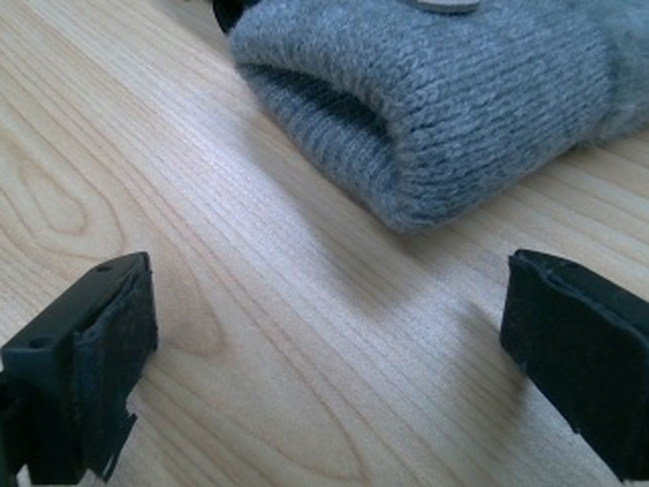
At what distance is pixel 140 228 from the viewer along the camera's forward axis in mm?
112

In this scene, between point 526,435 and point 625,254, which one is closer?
point 526,435

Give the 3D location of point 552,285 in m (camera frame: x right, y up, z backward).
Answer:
(0.038, -0.007, -0.076)

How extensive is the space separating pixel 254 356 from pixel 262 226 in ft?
0.113

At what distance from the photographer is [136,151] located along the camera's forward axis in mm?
125

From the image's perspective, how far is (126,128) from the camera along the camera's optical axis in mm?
129

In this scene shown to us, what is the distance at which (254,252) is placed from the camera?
0.366 ft

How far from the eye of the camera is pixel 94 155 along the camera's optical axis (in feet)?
0.404

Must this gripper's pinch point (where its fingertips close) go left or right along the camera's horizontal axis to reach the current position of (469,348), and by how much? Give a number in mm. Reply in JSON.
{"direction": "right", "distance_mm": 34}

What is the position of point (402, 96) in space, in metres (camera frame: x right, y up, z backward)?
(0.015, 0.028, -0.085)

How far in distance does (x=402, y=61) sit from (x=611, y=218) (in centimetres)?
7.9

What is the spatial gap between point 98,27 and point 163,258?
100 millimetres

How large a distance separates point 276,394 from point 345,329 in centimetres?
2.2

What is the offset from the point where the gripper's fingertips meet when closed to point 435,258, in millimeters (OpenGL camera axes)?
(28, 3, -2)

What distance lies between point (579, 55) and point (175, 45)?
0.120 meters

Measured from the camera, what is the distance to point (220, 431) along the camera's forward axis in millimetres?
90

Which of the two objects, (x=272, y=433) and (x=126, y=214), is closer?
(x=272, y=433)

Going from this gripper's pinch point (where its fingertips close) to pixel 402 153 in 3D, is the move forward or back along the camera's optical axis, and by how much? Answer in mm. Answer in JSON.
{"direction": "back", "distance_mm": 24}

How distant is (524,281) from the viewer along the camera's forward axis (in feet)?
0.274

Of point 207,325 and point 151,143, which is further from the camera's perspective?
point 151,143

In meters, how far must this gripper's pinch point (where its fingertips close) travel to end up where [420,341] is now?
0.029

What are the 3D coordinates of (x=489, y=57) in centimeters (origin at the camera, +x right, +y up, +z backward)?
(3.2, 3.7, -9.0)

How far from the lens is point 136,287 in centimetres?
7.6

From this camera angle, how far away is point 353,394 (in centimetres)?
9.7

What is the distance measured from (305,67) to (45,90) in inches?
3.60
